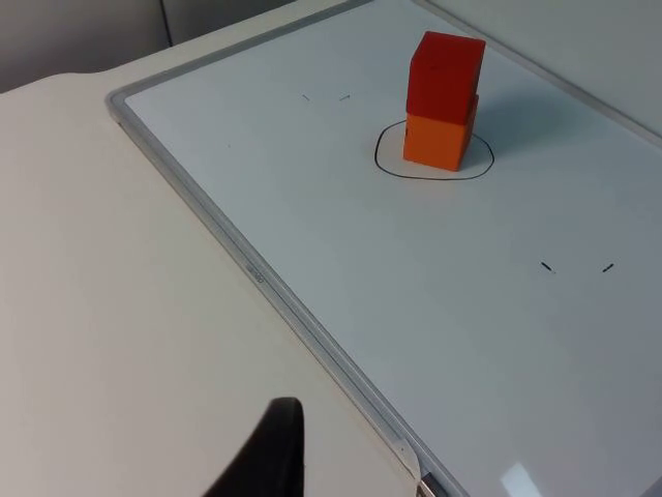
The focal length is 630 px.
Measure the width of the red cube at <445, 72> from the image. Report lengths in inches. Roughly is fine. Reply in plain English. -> It's about 2 in across.
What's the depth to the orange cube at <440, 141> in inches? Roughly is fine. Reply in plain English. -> Close to 21 in.
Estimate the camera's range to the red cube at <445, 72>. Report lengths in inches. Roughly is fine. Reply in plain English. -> 20 in, roughly.
